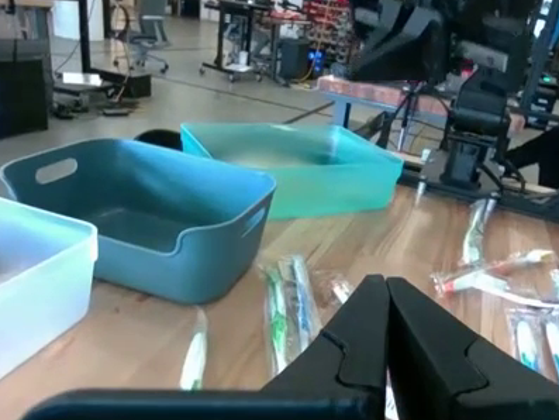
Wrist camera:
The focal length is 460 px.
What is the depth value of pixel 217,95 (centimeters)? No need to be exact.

516cm

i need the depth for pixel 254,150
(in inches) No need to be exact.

28in

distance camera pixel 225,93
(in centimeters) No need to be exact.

525cm

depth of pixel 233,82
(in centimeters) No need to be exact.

538cm

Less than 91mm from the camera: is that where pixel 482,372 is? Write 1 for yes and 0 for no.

1

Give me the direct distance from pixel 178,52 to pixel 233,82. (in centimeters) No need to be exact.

79cm

